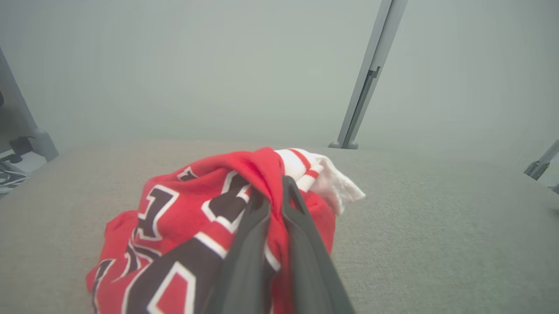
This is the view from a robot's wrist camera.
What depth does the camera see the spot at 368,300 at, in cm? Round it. around 21 centimeters
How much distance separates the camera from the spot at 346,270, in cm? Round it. around 23 centimeters
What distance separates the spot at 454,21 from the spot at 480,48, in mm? around 142 millimeters
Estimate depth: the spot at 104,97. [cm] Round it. around 60 centimeters
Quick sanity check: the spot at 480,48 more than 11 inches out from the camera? yes
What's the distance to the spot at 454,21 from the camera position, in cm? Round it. around 59 centimeters
